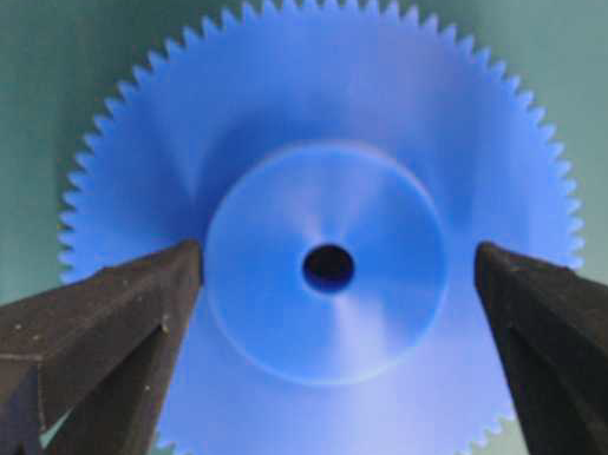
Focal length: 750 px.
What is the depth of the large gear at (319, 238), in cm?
18.0
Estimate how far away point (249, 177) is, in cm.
16.9
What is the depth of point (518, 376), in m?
0.14
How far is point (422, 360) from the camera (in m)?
0.18
